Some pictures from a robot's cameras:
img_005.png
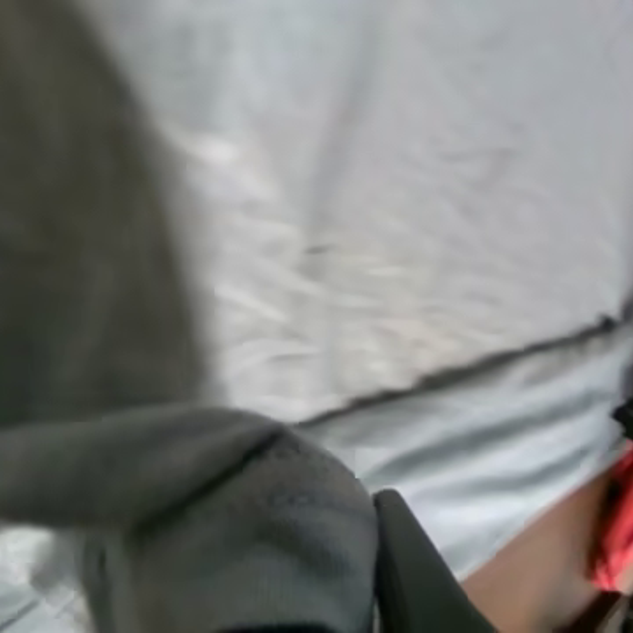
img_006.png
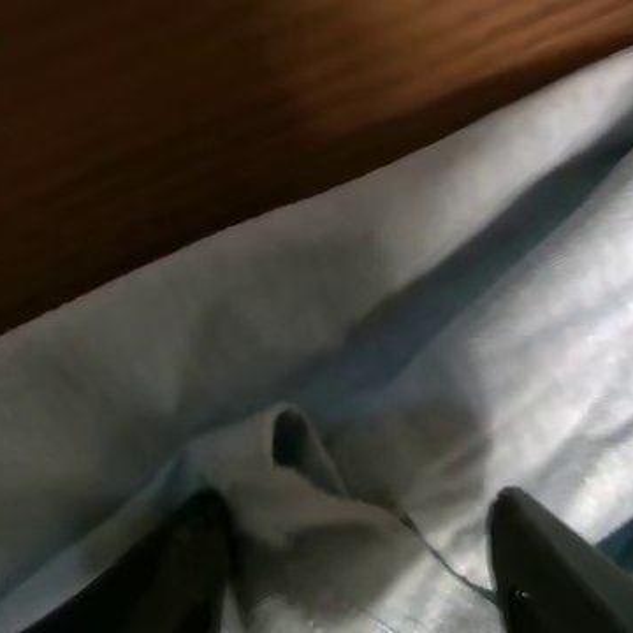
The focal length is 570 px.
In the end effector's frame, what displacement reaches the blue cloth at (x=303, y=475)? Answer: Left: 0.8 cm; up: 0.6 cm; forward: 0.4 cm
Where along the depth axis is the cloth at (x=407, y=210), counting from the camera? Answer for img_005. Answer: Around 21.4 cm
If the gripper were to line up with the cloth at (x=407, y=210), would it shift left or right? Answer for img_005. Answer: Right
